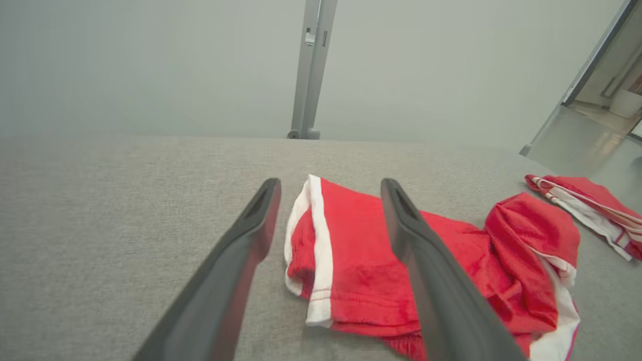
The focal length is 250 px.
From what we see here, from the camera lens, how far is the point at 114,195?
24.0 centimetres

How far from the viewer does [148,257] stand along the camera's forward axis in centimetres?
19.8

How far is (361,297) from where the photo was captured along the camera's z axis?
0.567 ft

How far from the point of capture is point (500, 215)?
23.8 cm

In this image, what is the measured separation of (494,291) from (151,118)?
727 millimetres

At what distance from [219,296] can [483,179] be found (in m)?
0.461

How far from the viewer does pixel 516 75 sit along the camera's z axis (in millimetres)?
789

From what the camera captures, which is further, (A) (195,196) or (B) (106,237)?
(A) (195,196)

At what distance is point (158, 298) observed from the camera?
0.579ft

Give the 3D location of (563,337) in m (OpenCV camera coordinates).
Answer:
(0.190, 0.124, 0.186)

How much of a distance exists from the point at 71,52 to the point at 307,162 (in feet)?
1.846

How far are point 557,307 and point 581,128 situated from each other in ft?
12.196

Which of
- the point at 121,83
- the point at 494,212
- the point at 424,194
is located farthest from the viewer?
the point at 121,83

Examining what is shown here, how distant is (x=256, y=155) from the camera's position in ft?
1.125

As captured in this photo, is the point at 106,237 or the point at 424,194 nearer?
the point at 106,237

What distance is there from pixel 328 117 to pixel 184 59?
1.271 feet

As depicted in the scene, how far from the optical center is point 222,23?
518mm

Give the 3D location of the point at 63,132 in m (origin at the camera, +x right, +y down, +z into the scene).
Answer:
(-0.607, -0.112, 0.564)

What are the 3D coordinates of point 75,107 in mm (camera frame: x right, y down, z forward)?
(-558, -167, 543)

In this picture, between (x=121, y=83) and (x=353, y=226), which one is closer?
(x=353, y=226)

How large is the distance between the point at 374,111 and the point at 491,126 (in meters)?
0.491

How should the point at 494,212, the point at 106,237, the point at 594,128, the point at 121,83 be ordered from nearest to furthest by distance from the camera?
the point at 106,237
the point at 494,212
the point at 121,83
the point at 594,128

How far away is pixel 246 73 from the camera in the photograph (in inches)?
23.34
